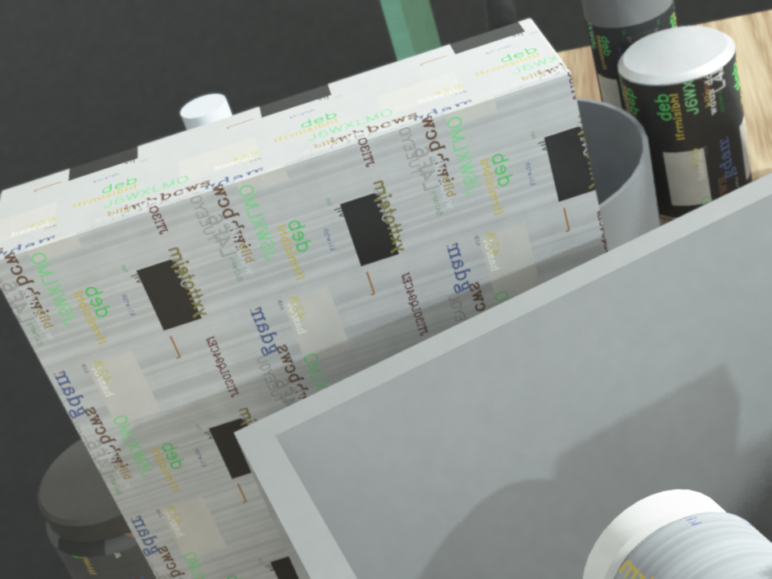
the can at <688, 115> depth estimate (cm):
81.1
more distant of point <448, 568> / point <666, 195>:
point <666, 195>
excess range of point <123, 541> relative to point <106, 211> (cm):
14.8
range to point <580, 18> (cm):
328.1
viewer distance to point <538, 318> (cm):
45.7
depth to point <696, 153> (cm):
82.6
